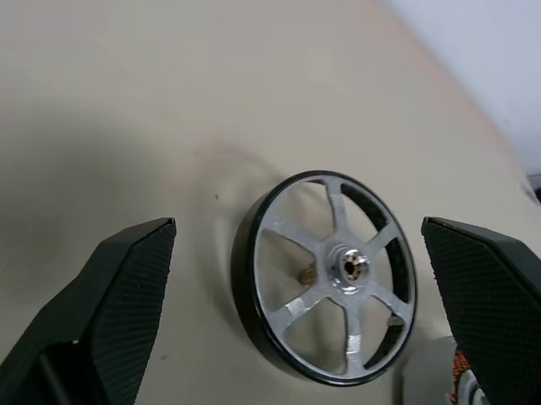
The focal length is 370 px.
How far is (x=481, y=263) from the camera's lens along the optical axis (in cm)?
7.5

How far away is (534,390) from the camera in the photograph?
0.061 meters

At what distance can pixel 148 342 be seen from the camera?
7.9 centimetres

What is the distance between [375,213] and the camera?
0.533ft

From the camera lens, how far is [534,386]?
0.061 meters

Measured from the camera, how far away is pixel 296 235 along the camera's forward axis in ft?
0.439

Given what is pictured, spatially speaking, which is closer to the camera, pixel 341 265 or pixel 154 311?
pixel 154 311

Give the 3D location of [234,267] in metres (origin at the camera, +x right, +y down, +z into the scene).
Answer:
(-0.013, 0.024, 0.131)

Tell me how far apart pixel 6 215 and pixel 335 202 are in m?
0.112

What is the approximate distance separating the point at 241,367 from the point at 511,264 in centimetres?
9.0

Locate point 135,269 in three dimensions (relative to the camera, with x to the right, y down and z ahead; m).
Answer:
(-0.027, 0.013, 0.072)

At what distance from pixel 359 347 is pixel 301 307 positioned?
28mm

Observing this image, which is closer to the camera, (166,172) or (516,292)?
(516,292)

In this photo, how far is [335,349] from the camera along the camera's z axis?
0.510 ft

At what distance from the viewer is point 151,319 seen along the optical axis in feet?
0.269

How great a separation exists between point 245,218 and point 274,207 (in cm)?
1.2

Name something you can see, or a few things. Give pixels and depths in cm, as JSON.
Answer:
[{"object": "spoked rotor", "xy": [330, 279], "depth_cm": 13.5}]

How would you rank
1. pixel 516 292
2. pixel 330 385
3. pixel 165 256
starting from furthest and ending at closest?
pixel 330 385, pixel 165 256, pixel 516 292
